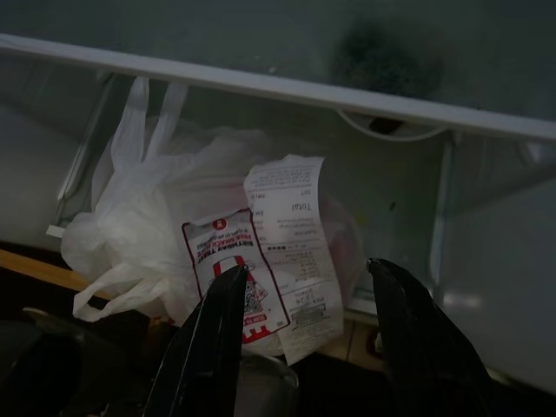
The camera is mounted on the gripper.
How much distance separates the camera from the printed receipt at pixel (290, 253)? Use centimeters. 26.2 centimeters from the camera.
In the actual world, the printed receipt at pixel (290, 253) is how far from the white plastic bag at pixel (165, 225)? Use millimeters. Estimated: 92 millimeters.
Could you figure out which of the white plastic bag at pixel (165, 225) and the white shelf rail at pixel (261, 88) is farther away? Farther: the white plastic bag
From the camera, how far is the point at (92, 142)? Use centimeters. It's 46.2 centimeters away.
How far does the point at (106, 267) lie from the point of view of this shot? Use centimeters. Looks like 28.4 centimeters.
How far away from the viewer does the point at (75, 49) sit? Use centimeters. I'd say 22.0 centimeters.
